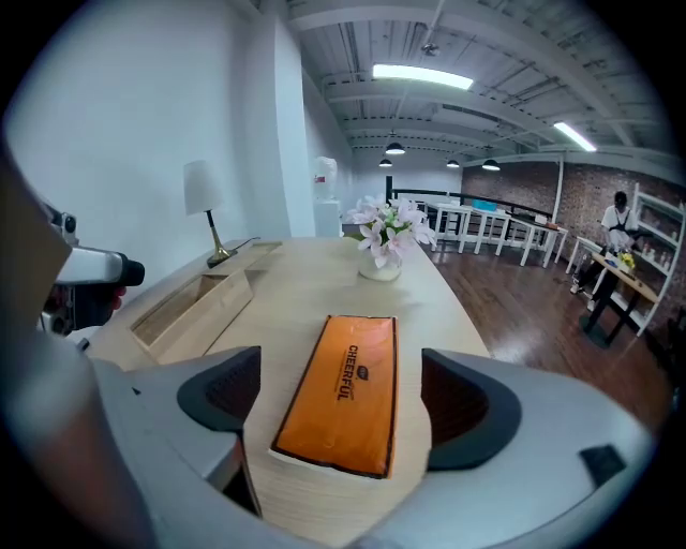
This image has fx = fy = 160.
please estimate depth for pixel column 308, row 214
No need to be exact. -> 55 in.
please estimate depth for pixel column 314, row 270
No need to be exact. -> 18 in.
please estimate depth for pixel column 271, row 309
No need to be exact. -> 12 in.
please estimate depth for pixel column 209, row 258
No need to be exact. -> 22 in.
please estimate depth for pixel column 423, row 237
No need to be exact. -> 12 in.
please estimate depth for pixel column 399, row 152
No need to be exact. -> 131 in.
